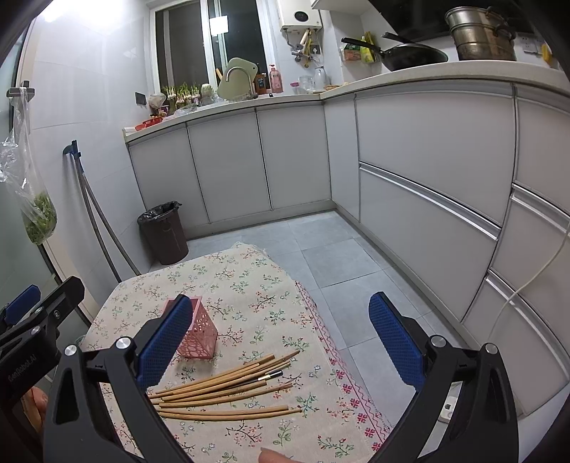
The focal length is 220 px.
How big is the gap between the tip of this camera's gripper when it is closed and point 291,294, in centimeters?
36.3

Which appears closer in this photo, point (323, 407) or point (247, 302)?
point (323, 407)

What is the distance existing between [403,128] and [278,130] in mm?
761

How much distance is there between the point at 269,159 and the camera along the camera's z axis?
1.233m

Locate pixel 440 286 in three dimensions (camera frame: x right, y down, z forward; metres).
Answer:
(0.508, 0.165, 0.555)

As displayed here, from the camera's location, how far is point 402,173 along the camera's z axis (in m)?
0.656

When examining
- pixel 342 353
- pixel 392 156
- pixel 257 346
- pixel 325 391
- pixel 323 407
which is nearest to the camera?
pixel 323 407

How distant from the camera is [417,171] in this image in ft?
1.893

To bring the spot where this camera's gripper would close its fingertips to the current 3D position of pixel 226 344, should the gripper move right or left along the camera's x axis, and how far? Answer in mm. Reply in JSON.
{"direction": "left", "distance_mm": 108}

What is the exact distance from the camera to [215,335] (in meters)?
0.392

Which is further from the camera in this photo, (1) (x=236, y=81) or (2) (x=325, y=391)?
(1) (x=236, y=81)

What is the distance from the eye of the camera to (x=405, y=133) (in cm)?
57.3

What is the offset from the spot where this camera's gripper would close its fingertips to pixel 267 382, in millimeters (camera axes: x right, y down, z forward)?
(-25, 205, 172)

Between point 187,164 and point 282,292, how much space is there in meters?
1.018

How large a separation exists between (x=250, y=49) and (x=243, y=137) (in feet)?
3.627

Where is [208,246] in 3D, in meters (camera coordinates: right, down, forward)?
(-0.438, 0.066, 1.275)

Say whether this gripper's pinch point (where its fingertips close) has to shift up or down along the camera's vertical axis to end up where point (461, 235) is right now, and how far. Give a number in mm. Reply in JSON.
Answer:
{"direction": "up", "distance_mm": 37}

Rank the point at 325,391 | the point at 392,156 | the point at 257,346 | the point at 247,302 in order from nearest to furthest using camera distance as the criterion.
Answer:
the point at 325,391 < the point at 257,346 < the point at 247,302 < the point at 392,156

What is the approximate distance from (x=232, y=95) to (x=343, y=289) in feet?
4.797

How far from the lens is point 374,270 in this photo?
34.89 inches

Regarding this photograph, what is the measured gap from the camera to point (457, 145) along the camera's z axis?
385 mm

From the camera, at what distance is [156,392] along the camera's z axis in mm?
272

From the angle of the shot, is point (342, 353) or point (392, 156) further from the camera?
point (392, 156)

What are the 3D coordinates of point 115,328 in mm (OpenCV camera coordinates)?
(-433, 243, 412)

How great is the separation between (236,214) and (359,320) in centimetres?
96.9

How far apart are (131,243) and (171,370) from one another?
0.914m

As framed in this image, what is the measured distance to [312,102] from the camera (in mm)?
1110
